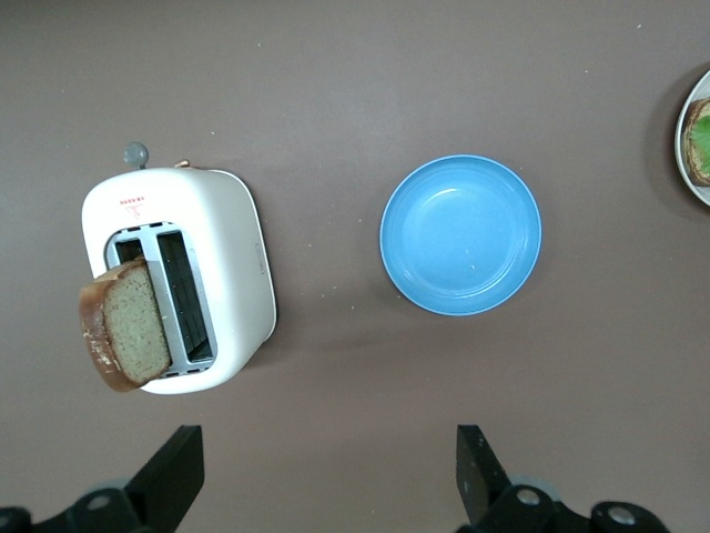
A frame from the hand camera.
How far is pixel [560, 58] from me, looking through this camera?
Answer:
51.2 cm.
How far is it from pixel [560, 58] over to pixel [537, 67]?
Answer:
2.9 cm.
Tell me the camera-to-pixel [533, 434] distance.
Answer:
59.8 cm.
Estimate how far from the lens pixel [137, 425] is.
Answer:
61.1 cm.
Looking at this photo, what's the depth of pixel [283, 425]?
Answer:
60.6 cm.
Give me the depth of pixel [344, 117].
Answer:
53.0 cm.
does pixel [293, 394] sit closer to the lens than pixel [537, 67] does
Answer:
No.
